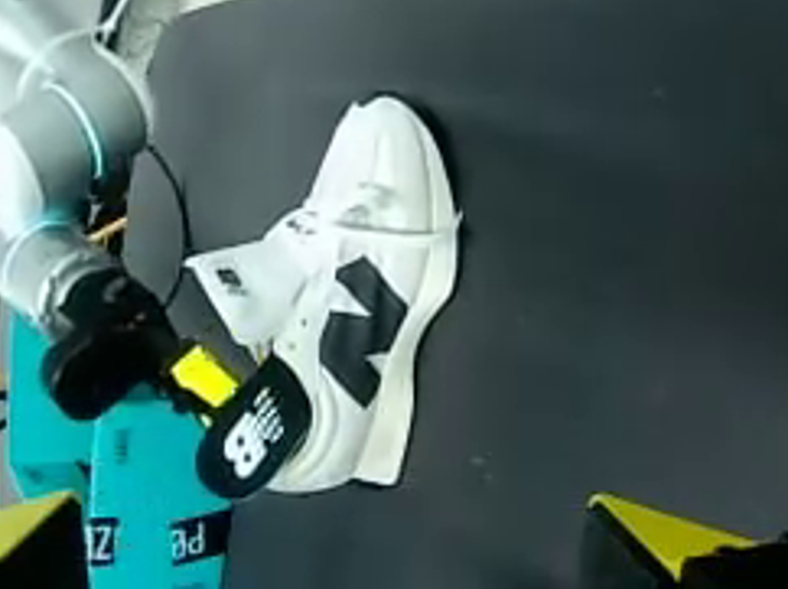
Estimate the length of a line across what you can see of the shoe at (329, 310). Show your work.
True size ~ 15.1 cm
Endpoints: (242, 343), (456, 263)
Apparent size = sqrt((456 - 242)**2 + (343 - 263)**2) = 228 px
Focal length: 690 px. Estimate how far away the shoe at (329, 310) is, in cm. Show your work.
Distance = focal length * true size / apparent size = 690 * 15.1 / 228 = 45.7 cm
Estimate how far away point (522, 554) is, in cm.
40.0
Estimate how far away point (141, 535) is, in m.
0.624
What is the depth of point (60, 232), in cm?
56.9
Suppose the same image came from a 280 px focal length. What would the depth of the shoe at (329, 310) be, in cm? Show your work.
Distance = focal length * true size / apparent size = 280 * 15.1 / 228 = 18.5 cm
